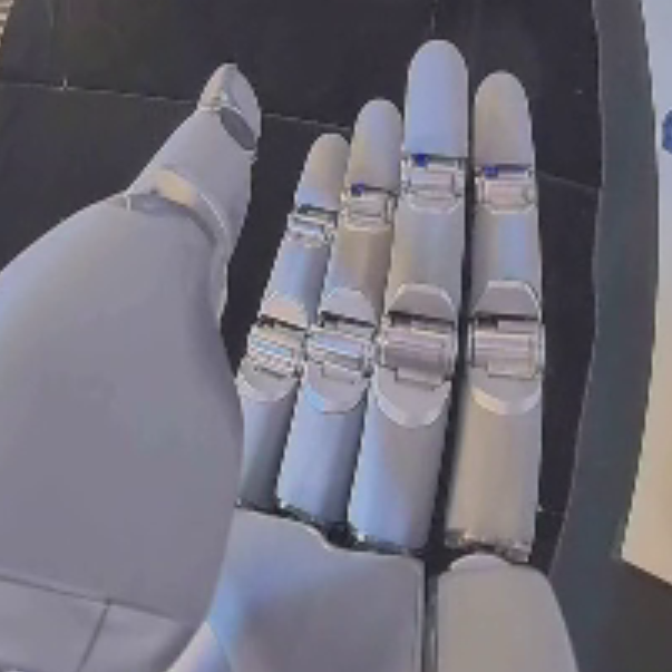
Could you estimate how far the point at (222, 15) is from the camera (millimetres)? 718 mm.
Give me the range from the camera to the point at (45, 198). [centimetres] 74.5 cm.
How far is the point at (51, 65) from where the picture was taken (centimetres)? 76.3 cm.
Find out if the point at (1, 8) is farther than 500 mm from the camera Yes.
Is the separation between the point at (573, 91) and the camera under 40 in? Yes.
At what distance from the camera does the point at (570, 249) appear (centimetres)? 66.0 cm.
